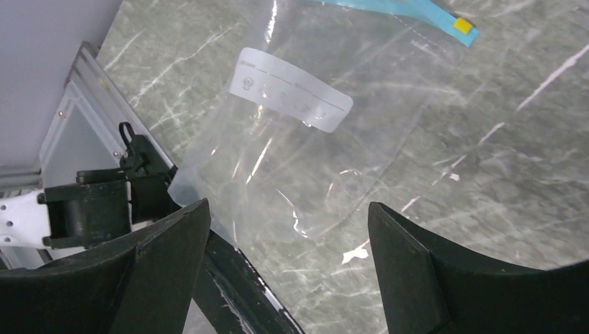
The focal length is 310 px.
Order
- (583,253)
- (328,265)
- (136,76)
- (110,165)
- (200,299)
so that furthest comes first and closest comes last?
(110,165), (136,76), (200,299), (328,265), (583,253)

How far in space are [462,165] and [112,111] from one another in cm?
51.3

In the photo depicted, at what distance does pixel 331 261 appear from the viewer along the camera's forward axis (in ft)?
1.18

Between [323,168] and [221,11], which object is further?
[221,11]

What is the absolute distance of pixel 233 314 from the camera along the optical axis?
1.389 ft

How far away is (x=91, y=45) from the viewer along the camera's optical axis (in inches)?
21.32

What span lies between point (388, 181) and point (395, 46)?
0.14m

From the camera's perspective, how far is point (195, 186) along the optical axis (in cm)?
44.1

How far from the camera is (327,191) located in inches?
13.93

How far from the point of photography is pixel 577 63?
0.24 meters

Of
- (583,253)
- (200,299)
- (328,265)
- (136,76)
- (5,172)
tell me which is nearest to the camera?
(583,253)

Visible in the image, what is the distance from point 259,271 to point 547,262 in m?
0.31

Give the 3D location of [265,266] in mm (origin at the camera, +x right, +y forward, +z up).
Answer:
(-37, 401, -128)

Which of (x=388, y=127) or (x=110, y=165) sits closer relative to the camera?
(x=388, y=127)

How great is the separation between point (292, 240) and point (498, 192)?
0.22m

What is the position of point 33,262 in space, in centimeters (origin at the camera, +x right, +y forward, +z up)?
(-55.7, 67.0, -20.3)

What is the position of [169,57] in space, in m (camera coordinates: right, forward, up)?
(-0.180, 0.449, 0.156)

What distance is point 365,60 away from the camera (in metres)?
0.32

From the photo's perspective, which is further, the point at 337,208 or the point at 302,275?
the point at 302,275

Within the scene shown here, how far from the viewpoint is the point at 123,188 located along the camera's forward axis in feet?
1.19

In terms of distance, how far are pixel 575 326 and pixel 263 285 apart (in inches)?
15.48

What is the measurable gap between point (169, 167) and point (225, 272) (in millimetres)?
173

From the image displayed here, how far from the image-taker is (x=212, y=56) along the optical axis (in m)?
0.41
